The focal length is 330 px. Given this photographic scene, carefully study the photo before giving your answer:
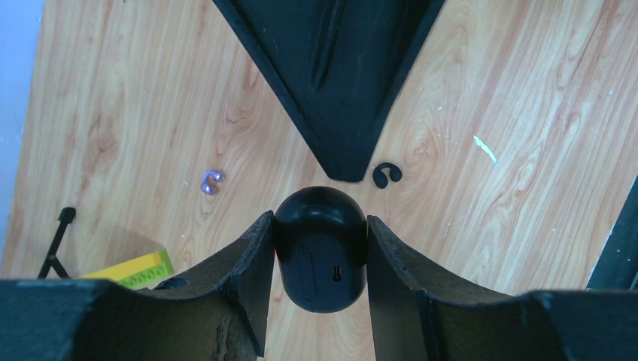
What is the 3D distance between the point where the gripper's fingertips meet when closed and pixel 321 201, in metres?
0.025

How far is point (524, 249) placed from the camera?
0.925 ft

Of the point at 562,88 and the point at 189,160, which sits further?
the point at 189,160

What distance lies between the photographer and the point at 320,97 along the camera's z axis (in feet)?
0.310

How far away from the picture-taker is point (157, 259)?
1.260 feet

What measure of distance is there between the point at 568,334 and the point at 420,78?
0.977 ft

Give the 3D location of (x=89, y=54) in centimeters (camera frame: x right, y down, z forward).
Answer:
(-31.0, -17.0, 42.2)

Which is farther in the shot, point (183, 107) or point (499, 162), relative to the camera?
point (183, 107)

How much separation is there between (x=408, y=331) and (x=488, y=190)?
0.248 m

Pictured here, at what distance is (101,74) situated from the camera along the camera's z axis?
1.370ft

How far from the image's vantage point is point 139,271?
36.3 centimetres

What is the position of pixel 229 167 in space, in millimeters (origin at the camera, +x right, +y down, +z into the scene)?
(-108, -18, 367)

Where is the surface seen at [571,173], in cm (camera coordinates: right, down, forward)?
(20.6, -0.9, 26.8)

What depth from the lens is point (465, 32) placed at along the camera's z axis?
0.942 ft

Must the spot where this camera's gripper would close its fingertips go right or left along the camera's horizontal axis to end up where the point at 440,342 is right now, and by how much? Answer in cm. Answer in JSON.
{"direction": "right", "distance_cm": 2.2}

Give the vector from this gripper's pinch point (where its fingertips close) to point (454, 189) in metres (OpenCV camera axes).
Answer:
(0.120, -0.012, 0.147)

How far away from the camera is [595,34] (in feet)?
0.847

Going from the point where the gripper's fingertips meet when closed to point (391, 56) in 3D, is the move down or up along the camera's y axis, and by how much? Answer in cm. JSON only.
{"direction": "up", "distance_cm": 5.3}

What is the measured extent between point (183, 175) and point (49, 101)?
24.8 centimetres

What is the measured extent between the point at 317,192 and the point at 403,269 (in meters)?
0.054

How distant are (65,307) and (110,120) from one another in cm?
46.9

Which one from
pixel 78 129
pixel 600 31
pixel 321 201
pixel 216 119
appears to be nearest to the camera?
pixel 321 201

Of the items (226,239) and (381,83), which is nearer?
(381,83)

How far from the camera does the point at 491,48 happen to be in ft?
0.923

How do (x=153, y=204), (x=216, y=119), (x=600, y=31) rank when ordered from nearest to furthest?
(x=600, y=31)
(x=216, y=119)
(x=153, y=204)

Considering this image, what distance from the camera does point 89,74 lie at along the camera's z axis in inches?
16.70

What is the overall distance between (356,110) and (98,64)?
460mm
